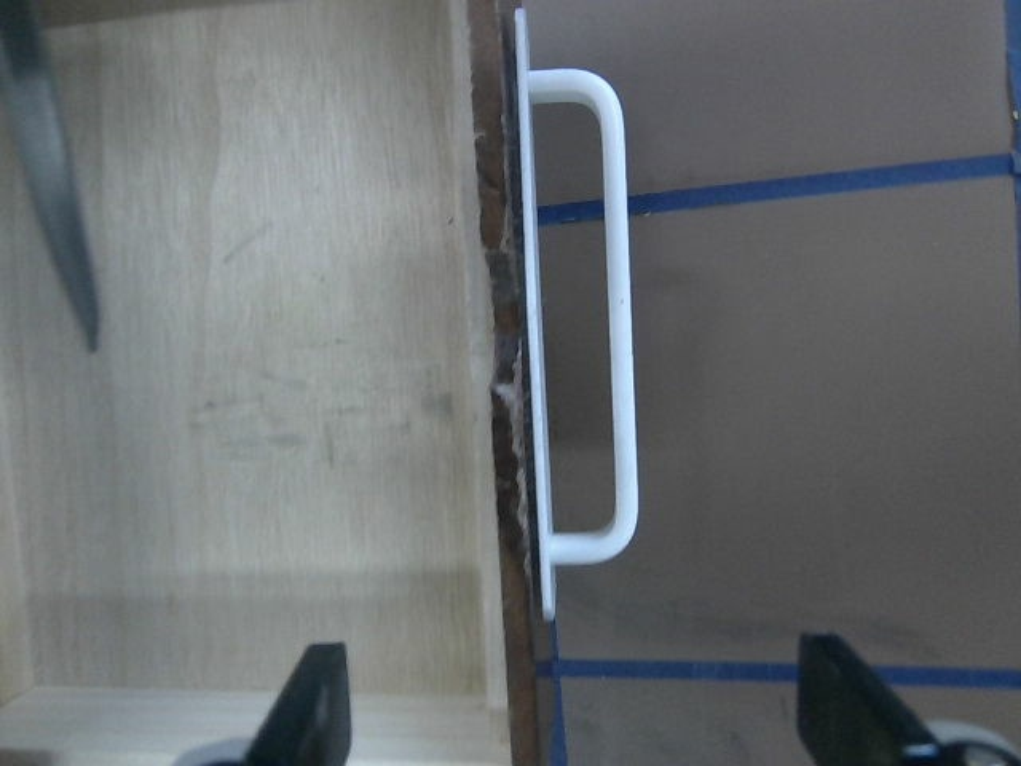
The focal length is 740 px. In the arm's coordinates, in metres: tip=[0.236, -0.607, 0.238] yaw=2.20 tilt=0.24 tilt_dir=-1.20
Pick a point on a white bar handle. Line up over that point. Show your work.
White bar handle: pixel (547, 86)
Where the gripper would land: (614, 545)
Offset right in the image ≈ -0.020 m
Offset up in the image ≈ 0.153 m
Image right, in the arm's axes = (cos(yaw), sin(yaw)) = (cos(2.20), sin(2.20)) = (-0.589, 0.808)
Image up, in the arm's axes = (-sin(yaw), cos(yaw)) = (-0.808, -0.589)
Move = offset right · image right + offset up · image up = -0.020 · (-0.589, 0.808) + 0.153 · (-0.808, -0.589) = (-0.112, -0.106) m
New position = tip + move = (0.236, -0.607) + (-0.112, -0.106) = (0.124, -0.713) m
Distance to move = √((-0.112)² + (-0.106)²) = 0.154 m
Lined up before moving (within 0.02 m)? 0.154 ≥ 0.02, so no
